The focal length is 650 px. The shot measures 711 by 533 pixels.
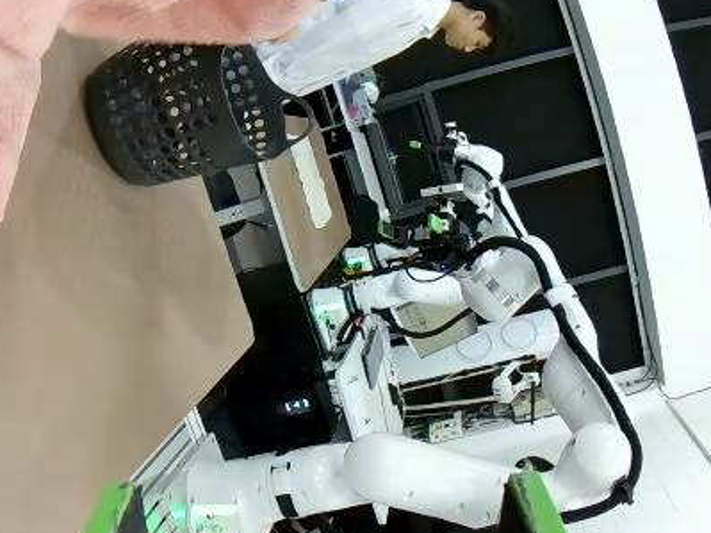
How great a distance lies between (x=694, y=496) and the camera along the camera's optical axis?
286.4cm

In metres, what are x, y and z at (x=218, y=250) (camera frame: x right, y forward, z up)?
(-0.241, 1.121, 0.030)

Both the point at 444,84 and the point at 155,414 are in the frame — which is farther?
the point at 444,84

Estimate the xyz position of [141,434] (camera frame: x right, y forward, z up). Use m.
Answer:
(-0.252, 0.715, -0.196)

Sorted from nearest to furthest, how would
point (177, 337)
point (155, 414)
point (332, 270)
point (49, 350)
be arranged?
point (49, 350) < point (155, 414) < point (177, 337) < point (332, 270)

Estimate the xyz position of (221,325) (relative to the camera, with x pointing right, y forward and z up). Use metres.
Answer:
(-0.218, 1.036, -0.095)

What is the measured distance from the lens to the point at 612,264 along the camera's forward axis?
445.3cm

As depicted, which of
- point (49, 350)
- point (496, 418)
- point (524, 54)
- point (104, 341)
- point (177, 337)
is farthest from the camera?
point (496, 418)

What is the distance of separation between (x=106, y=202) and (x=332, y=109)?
360.7 centimetres

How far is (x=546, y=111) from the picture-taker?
4232 millimetres

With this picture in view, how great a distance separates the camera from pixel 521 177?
438.4cm

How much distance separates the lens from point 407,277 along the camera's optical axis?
84.47 inches

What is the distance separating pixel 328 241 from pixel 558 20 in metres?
2.627

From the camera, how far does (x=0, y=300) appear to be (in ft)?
1.772

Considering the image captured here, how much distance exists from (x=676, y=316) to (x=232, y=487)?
160.10 inches

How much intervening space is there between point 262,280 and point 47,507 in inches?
63.44

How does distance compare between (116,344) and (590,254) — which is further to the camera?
(590,254)

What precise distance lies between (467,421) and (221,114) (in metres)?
4.308

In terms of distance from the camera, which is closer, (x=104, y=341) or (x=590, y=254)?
(x=104, y=341)

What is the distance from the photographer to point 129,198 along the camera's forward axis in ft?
2.774

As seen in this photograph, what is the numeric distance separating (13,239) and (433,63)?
4.041 m

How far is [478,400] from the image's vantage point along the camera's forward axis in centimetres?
454.0

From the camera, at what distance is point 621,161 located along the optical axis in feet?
13.416
